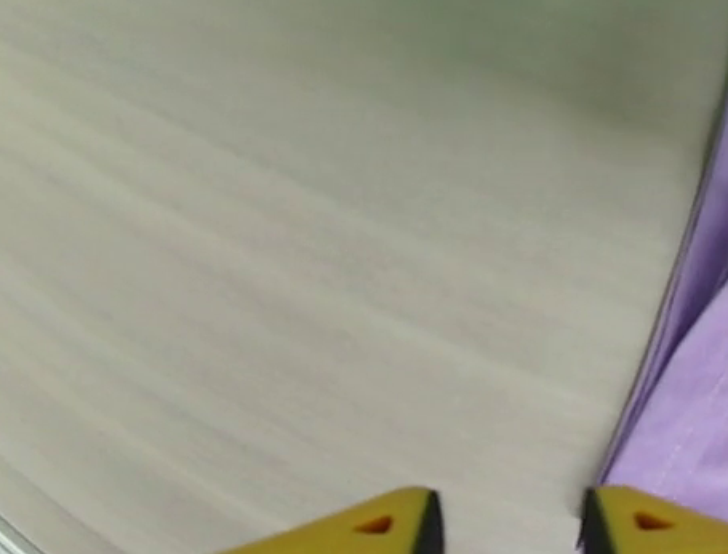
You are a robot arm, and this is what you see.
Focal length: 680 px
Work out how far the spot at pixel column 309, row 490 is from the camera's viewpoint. 8.0 inches
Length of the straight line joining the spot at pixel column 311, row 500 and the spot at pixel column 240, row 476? 1.0 inches
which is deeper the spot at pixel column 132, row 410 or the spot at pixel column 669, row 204 the spot at pixel column 132, row 410
